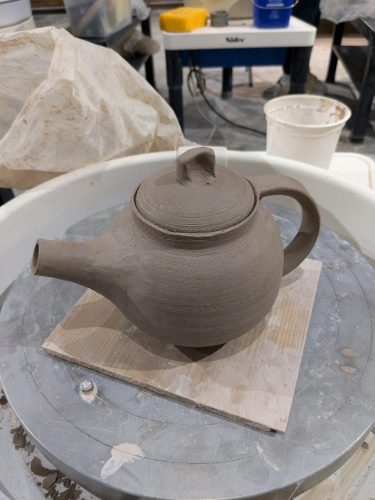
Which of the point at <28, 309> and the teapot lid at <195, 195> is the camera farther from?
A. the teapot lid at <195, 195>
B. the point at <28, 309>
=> B
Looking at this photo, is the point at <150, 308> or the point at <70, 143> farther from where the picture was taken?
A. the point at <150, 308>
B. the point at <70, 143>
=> B
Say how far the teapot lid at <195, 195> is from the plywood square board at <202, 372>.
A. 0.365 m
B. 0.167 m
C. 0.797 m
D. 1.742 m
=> B
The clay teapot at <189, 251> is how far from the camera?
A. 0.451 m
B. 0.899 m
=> A
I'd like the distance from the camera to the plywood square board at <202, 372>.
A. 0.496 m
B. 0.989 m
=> A
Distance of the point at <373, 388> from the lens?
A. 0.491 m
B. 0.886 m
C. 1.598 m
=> A
